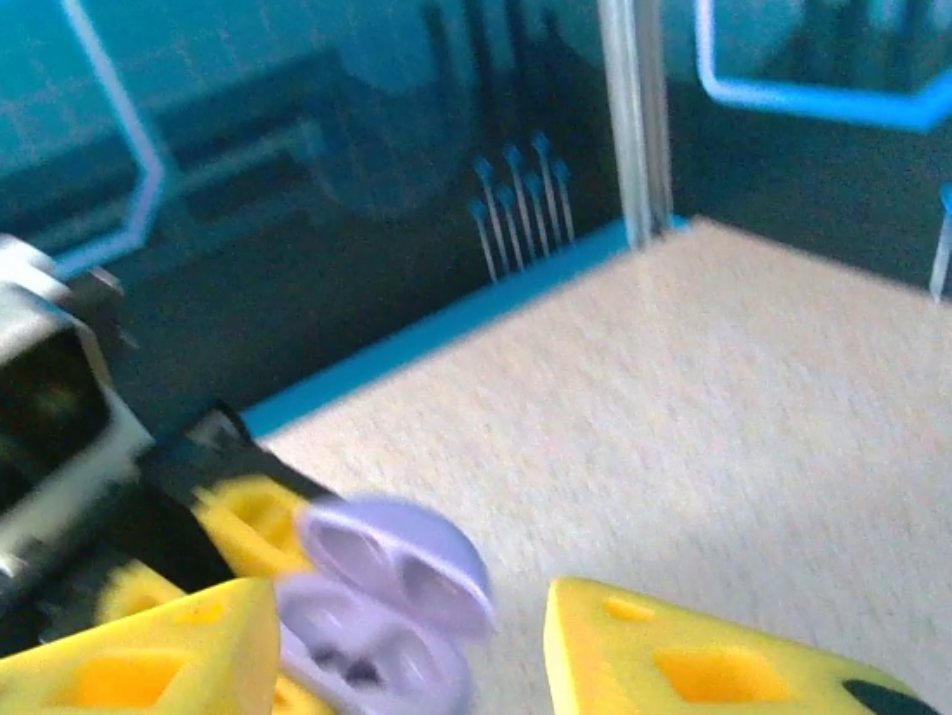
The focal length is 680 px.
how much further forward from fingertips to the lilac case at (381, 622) About 3.3 centimeters along the axis.
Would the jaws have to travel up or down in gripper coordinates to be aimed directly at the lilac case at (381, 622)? Shift down.
